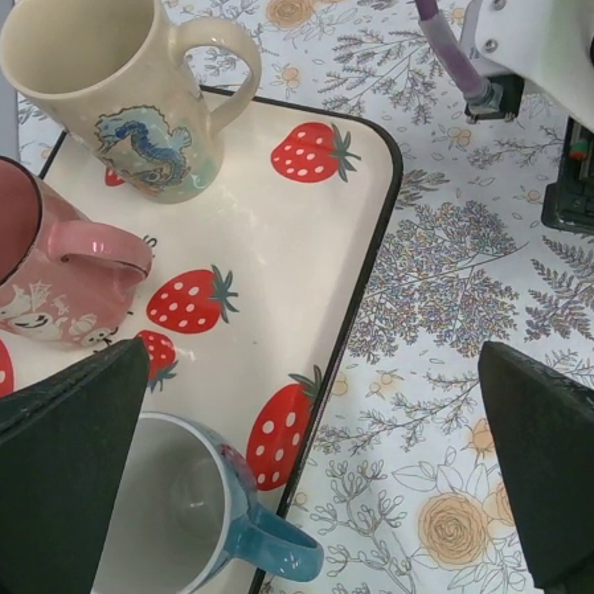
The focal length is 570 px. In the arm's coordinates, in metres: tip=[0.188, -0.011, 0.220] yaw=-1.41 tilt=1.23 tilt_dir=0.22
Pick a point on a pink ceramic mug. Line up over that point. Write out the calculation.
Pink ceramic mug: pixel (1, 255)
Where the gripper would land: (372, 433)
Gap right in the picture ~ -0.222 m
Gap up in the picture ~ 0.105 m
Picture right, in the arm's axes = (cos(yaw), sin(yaw)) = (cos(-1.41), sin(-1.41)) = (0.160, -0.987)
Picture up, in the arm's axes = (-sin(yaw), cos(yaw)) = (0.987, 0.160)
Move = gap right * picture right + gap up * picture up = -0.222 * (0.160, -0.987) + 0.105 * (0.987, 0.160) = (0.068, 0.236) m
New position = tip + move = (0.188, -0.011) + (0.068, 0.236) = (0.256, 0.225) m
Distance to move = sqrt(0.068**2 + 0.236**2) = 0.246 m
Lined up before the move (within 0.02 m)? 0.246 >= 0.02, so no
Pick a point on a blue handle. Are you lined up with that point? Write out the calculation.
Blue handle: pixel (279, 548)
Where the gripper would land: (372, 433)
Gap right in the picture ~ -0.036 m
Gap up in the picture ~ -0.057 m
Picture right, in the arm's axes = (cos(yaw), sin(yaw)) = (cos(-1.41), sin(-1.41)) = (0.160, -0.987)
Picture up, in the arm's axes = (-sin(yaw), cos(yaw)) = (0.987, 0.160)
Move = gap right * picture right + gap up * picture up = -0.036 * (0.160, -0.987) + (-0.057) * (0.987, 0.160) = (-0.062, 0.026) m
New position = tip + move = (0.188, -0.011) + (-0.062, 0.026) = (0.126, 0.015) m
Distance to move = sqrt((-0.062)**2 + 0.026**2) = 0.067 m
Lined up (within 0.02 m)? 0.067 >= 0.02, so no
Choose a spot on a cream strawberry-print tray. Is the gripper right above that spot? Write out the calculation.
Cream strawberry-print tray: pixel (263, 246)
Where the gripper would land: (372, 433)
Gap right in the picture ~ -0.071 m
Gap up in the picture ~ 0.127 m
Picture right, in the arm's axes = (cos(yaw), sin(yaw)) = (cos(-1.41), sin(-1.41)) = (0.160, -0.987)
Picture up, in the arm's axes = (-sin(yaw), cos(yaw)) = (0.987, 0.160)
Move = gap right * picture right + gap up * picture up = -0.071 * (0.160, -0.987) + 0.127 * (0.987, 0.160) = (0.114, 0.090) m
New position = tip + move = (0.188, -0.011) + (0.114, 0.090) = (0.302, 0.079) m
Distance to move = sqrt(0.114**2 + 0.090**2) = 0.145 m
Lined up (within 0.02 m)? 0.145 >= 0.02, so no
